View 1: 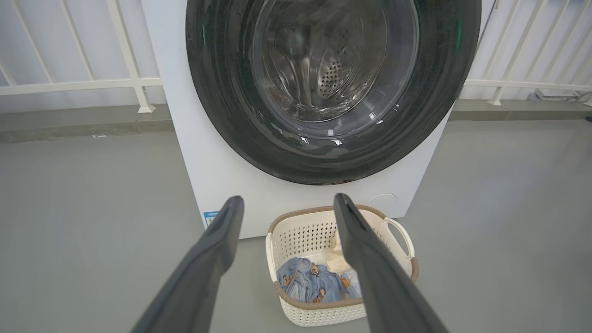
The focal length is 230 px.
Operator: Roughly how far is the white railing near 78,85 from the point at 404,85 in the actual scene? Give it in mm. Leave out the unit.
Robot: 1416
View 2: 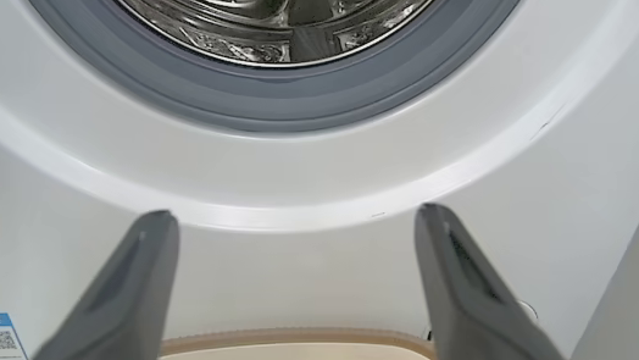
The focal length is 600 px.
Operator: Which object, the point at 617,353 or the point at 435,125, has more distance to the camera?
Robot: point at 617,353
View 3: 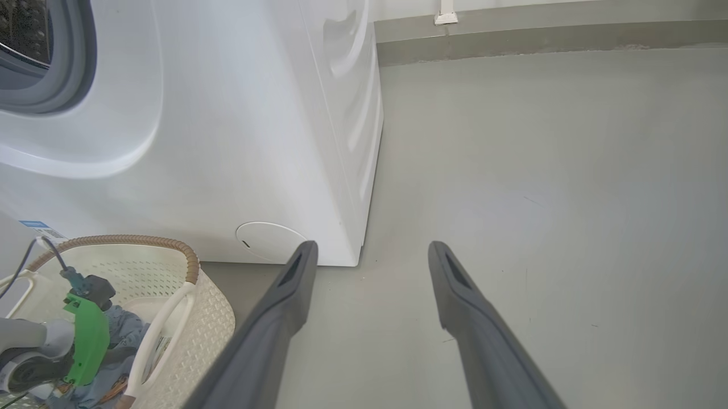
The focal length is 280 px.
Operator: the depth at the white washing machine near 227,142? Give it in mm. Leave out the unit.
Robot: 244
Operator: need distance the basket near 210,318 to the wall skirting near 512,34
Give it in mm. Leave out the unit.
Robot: 982
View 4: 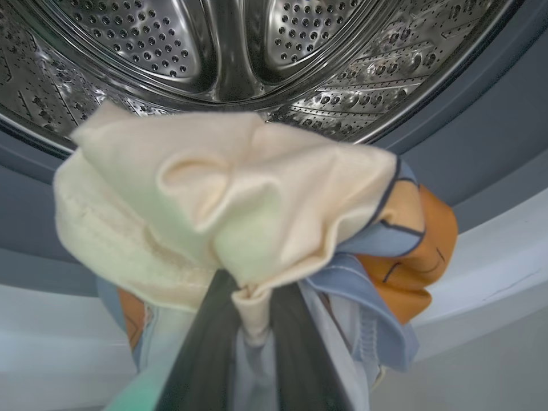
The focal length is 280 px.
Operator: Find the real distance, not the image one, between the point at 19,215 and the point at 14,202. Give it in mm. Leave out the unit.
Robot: 7
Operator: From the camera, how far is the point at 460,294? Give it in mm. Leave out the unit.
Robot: 170
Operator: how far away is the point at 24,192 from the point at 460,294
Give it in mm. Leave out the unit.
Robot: 247
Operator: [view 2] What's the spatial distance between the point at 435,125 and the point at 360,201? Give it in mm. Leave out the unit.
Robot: 80
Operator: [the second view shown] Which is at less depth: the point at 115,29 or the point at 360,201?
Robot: point at 115,29
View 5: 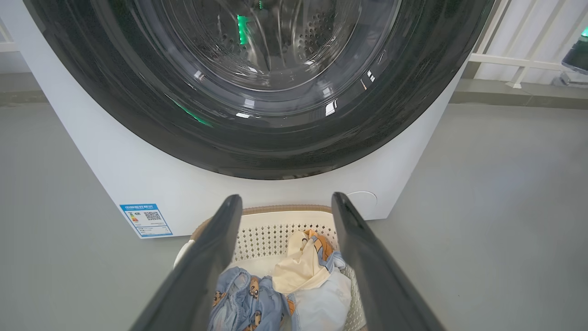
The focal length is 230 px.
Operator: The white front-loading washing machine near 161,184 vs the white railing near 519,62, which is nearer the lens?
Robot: white front-loading washing machine
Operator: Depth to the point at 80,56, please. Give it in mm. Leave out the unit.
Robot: 219
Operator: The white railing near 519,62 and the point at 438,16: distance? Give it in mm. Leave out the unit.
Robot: 1515
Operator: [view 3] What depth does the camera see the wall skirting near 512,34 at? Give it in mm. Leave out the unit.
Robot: 789
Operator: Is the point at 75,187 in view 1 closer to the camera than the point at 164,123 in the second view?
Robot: No
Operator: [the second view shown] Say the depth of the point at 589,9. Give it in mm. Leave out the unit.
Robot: 364
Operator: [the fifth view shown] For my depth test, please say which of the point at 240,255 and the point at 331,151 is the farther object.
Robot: point at 240,255
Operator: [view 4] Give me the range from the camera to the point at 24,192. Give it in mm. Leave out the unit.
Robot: 134
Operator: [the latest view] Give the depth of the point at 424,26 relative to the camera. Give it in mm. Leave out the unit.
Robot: 243
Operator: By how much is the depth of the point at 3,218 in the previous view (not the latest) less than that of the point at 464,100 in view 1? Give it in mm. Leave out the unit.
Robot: 1400
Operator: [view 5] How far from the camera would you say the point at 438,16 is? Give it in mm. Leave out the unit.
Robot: 233
